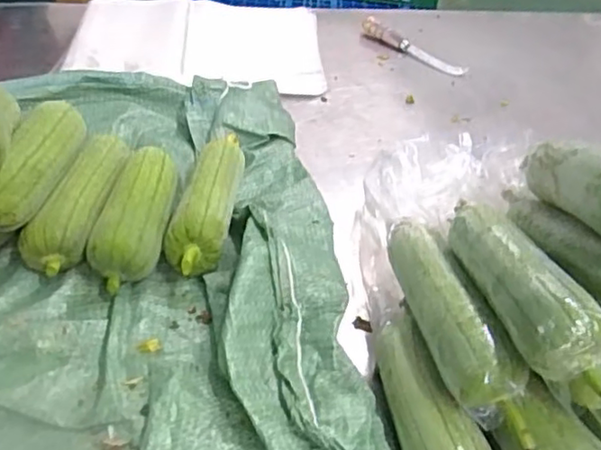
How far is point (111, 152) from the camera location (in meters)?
0.698

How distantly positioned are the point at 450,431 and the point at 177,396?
0.704 ft

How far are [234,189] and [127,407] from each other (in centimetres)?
27.7

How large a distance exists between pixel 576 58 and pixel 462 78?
25.6 centimetres

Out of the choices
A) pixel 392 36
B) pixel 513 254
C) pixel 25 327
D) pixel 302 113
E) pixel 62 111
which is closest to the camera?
pixel 513 254

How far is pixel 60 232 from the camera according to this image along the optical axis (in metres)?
0.596

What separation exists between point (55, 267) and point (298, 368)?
25.0 centimetres

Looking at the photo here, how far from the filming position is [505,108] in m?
0.976

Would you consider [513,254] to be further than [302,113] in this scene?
No

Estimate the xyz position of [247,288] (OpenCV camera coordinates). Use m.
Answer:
(-0.048, 0.057, 0.563)

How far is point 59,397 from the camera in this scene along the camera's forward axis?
0.516 metres

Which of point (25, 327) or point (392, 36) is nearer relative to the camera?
point (25, 327)

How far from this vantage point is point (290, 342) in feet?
1.807

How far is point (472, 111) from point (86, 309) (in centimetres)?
65.3

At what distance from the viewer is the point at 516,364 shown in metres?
0.460

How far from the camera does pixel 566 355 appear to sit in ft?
1.354

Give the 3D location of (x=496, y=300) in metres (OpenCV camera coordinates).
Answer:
(0.147, 0.056, 0.471)

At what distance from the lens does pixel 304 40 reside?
1104 mm

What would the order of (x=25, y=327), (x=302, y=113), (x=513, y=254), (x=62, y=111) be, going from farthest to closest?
(x=302, y=113), (x=62, y=111), (x=25, y=327), (x=513, y=254)

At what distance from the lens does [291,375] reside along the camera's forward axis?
0.521 meters

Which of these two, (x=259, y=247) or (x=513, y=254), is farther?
(x=259, y=247)

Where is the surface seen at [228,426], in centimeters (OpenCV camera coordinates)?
(-5.9, 16.4, 51.2)

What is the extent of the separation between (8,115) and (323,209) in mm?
340
